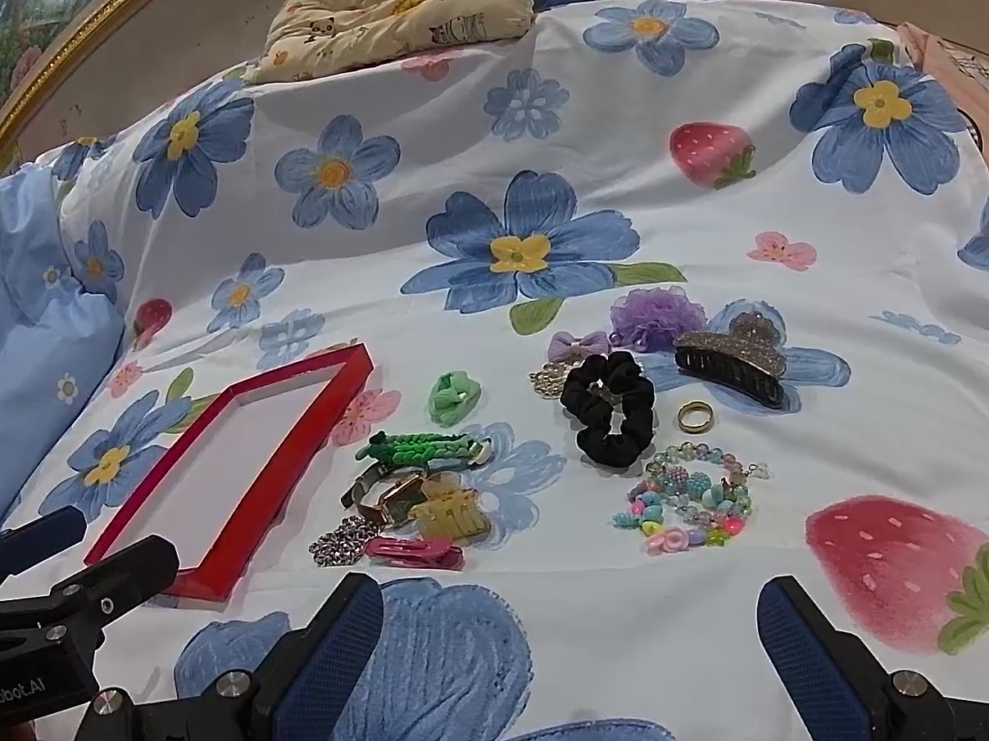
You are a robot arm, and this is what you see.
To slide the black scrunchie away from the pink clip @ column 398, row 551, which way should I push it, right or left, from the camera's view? Right
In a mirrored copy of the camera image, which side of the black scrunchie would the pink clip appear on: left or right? Right
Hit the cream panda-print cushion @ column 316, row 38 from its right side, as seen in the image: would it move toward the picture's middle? No
